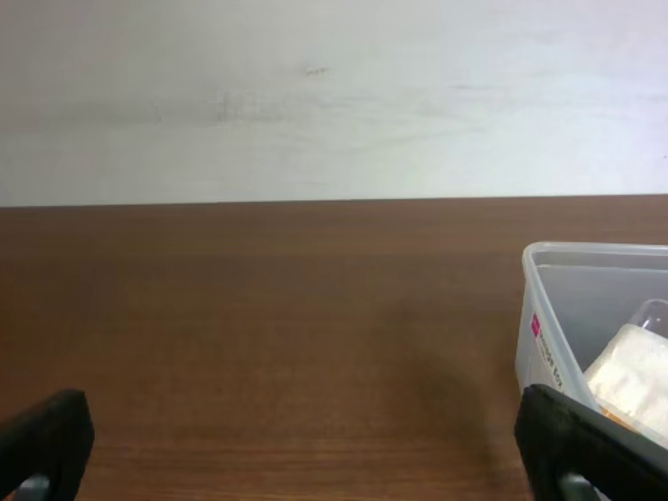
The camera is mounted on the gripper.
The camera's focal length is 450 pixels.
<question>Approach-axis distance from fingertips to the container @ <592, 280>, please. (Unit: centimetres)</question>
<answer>18.8 centimeters</answer>
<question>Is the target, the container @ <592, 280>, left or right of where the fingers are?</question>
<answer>right</answer>
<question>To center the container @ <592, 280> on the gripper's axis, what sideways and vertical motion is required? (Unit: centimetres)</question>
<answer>right by 18.8 centimeters; down by 7.5 centimeters</answer>
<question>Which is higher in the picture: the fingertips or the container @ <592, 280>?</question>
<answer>the container @ <592, 280></answer>
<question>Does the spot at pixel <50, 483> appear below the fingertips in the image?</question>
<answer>yes</answer>
